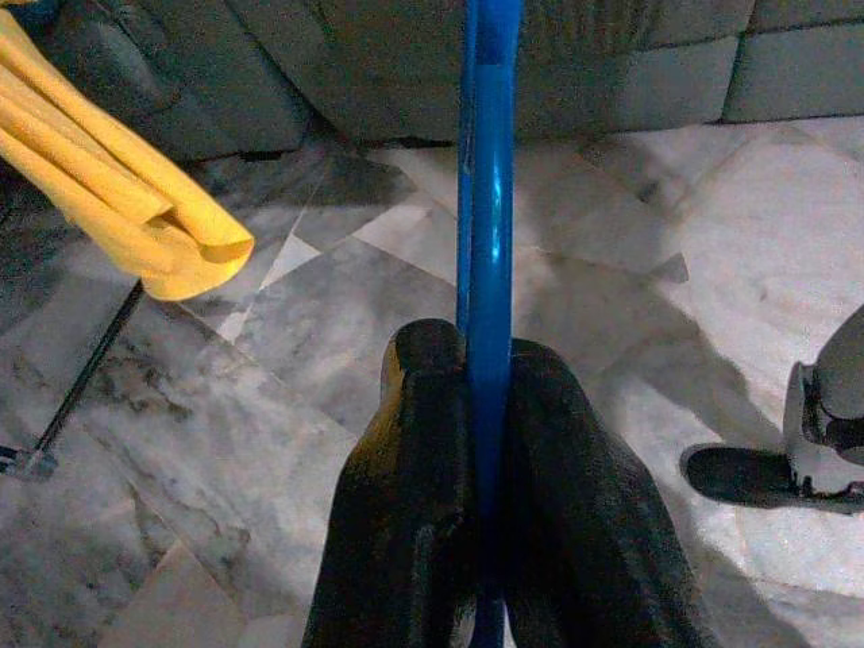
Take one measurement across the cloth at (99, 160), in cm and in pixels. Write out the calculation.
Real size: about 11.9 cm
Endpoints: (58, 206), (128, 130)
Apparent size = sqrt((128 - 58)^2 + (206 - 130)^2) = 103 px
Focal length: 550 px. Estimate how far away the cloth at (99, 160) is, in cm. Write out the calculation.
Depth = focal length * real size / apparent size = 550 * 11.9 / 103 = 63.5 cm
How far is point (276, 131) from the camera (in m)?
1.052
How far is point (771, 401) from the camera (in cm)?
67.1
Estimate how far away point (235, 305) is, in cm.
101.1
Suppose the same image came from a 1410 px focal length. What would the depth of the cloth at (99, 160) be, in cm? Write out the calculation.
Depth = focal length * real size / apparent size = 1410 * 11.9 / 103 = 162.9 cm
